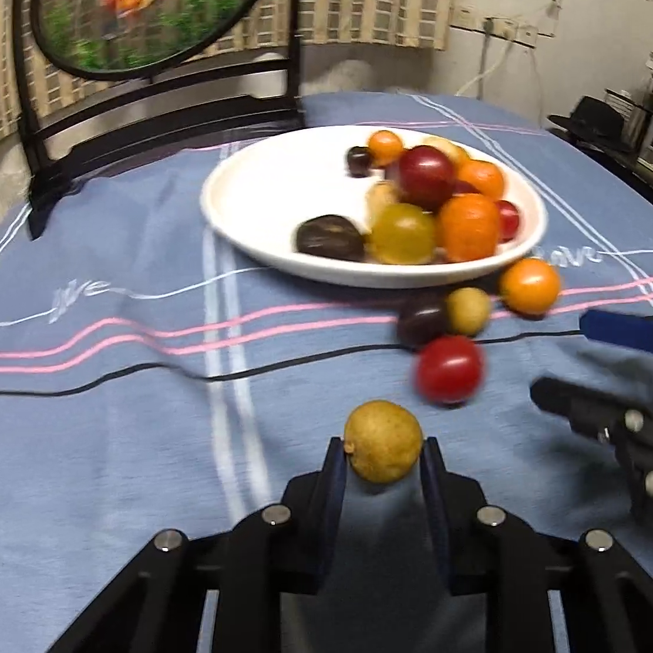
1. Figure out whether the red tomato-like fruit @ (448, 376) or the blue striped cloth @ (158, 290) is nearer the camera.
the red tomato-like fruit
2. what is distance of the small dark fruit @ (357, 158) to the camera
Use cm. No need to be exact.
28 cm
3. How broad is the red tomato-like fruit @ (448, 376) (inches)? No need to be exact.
1 in
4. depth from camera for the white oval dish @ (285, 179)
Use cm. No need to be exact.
27 cm
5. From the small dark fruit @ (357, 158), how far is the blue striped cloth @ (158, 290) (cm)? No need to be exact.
20 cm
